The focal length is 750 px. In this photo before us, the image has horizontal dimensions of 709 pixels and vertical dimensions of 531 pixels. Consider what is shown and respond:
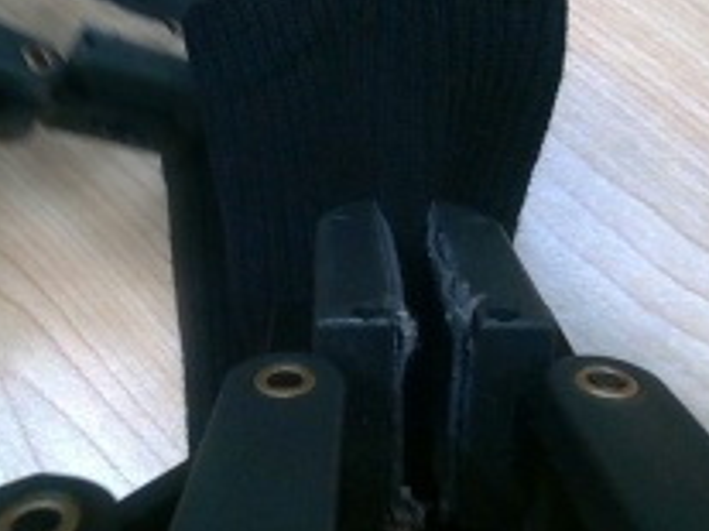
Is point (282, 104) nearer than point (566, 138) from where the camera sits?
Yes

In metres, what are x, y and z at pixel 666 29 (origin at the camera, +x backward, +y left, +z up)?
(-0.180, -0.075, 0.057)

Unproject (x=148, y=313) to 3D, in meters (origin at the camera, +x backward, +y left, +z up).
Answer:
(-0.166, 0.046, -0.011)

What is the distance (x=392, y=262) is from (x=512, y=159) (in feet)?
0.125

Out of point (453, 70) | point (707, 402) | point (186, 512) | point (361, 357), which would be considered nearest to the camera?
point (186, 512)

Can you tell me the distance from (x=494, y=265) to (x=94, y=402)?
0.348ft

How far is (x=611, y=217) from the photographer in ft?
0.538

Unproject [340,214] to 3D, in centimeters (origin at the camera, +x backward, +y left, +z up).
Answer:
(-10.2, 0.2, 0.7)

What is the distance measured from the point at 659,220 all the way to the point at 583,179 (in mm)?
18

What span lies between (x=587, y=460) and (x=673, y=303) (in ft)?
0.340

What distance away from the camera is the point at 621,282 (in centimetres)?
15.9

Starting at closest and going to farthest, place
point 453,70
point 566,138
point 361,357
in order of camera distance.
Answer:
point 361,357 < point 453,70 < point 566,138

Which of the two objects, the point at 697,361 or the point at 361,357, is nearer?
the point at 361,357

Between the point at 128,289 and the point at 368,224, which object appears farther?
the point at 128,289

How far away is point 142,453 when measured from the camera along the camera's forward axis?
0.154 m

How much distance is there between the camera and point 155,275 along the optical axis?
16.9cm

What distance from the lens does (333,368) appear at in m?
0.074

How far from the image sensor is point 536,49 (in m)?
0.112

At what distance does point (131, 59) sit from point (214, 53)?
0.037 m

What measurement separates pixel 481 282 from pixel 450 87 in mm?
39

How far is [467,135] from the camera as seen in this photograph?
0.372 feet

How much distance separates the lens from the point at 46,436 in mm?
158

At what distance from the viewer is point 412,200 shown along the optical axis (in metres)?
0.112
